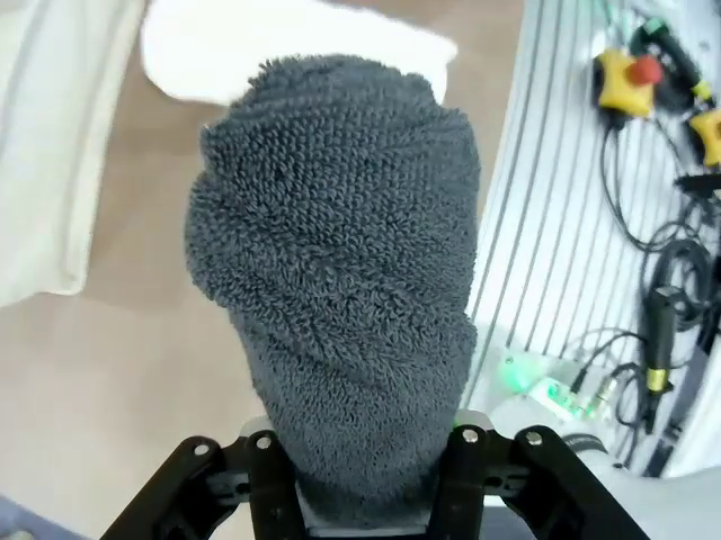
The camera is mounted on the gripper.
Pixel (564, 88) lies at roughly 467 mm from the camera.
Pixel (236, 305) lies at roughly 85 mm from the camera.
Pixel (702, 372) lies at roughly 537 mm from the camera.
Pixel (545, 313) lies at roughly 505 mm from the camera.
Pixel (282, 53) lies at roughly 227 mm from the camera.
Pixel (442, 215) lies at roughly 81 mm from the camera.
